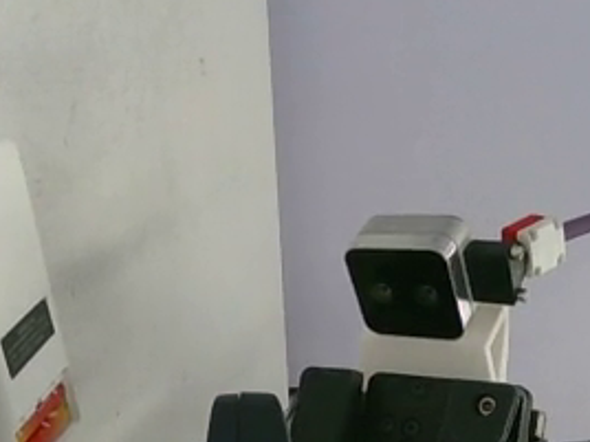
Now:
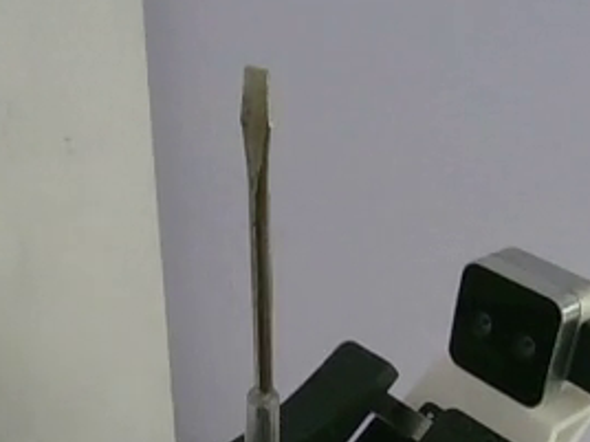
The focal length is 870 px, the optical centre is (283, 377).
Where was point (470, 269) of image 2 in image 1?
moved
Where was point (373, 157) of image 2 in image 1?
[498, 56]
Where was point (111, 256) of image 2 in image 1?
[236, 171]
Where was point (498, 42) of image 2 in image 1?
out of view
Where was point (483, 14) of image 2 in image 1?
out of view
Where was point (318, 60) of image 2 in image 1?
out of view
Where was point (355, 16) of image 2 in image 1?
out of view
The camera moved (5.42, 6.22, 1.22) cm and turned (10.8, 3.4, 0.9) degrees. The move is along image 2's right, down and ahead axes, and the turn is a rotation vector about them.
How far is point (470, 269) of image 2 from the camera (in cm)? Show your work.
Same point in image 1: it moved, so can't triangulate
Depth ≈ 29.1 cm
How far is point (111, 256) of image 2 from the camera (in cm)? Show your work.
Same point in image 1: (236, 171)
Lens distortion: small
Corrected for the turn = (236, 171) rotated by (-10.8, -3.4, -0.9) degrees = (184, 339)
Parallax in y = 339 - 256 = 83 px
Pixels from centre = 339 - 377 = -38 px
Depth = (focal length * move down - pixels from centre * move ahead) / parallax = (870 * 6.22 - (-38) * 1.22) / 83 = (5411.4 - (-46.36)) / 83 = 5457.76 / 83 = 65.8 cm
